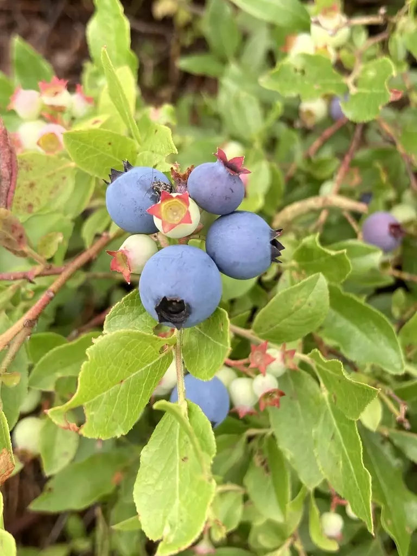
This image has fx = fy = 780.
| less depth (the ripe blue blueberry @ <180, 286> vs the green leaf @ <343, 459>) | the ripe blue blueberry |
